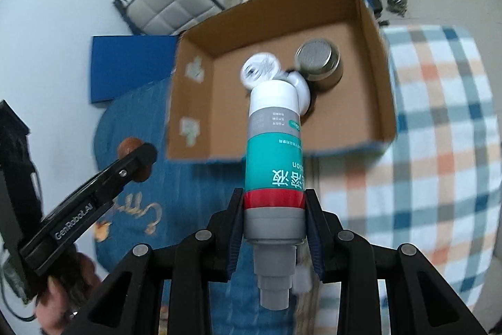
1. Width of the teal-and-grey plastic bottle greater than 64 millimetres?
No
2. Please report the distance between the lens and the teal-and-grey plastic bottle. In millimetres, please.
103 millimetres
